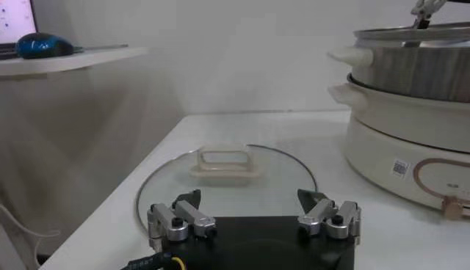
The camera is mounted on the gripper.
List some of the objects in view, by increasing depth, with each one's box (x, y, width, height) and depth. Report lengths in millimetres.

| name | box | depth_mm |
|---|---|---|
| glass pot lid | [355, 22, 115, 19] | 235 |
| metal steamer pot | [328, 22, 142, 81] | 254 |
| white electric cooker | [329, 21, 141, 198] | 282 |
| blue computer mouse | [16, 33, 58, 26] | 374 |
| glass pot lid | [135, 145, 182, 85] | 401 |

